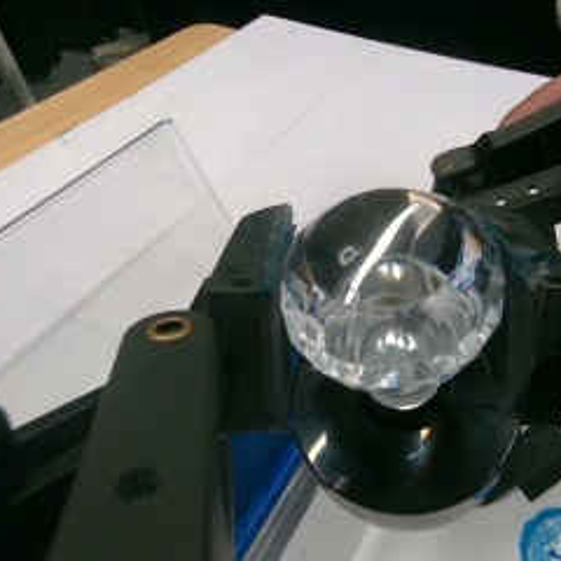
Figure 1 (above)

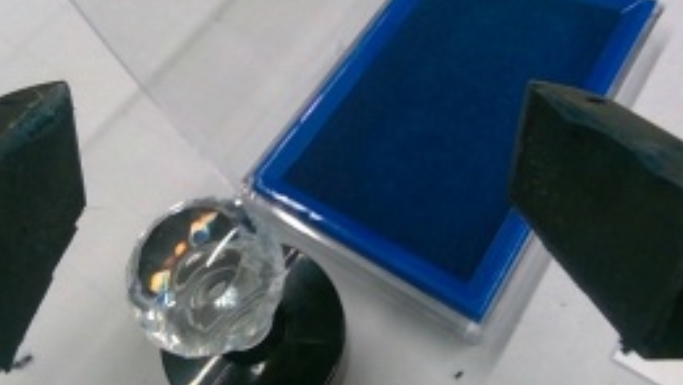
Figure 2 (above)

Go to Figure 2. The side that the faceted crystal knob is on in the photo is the left.
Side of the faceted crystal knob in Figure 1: right.
